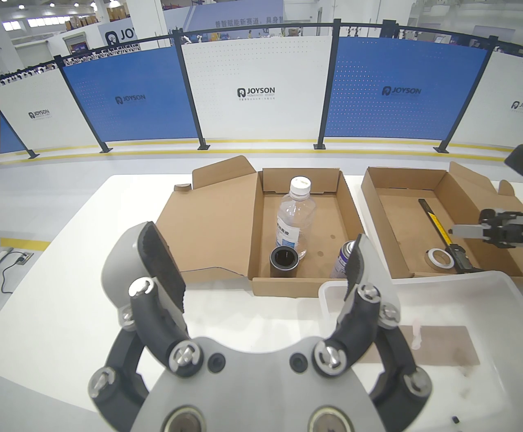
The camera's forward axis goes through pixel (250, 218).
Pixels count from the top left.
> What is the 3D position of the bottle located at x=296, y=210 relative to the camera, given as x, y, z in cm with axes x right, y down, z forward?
(6.3, -2.1, 31.1)
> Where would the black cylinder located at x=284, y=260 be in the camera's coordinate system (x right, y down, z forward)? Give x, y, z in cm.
(4.8, 6.4, 35.1)
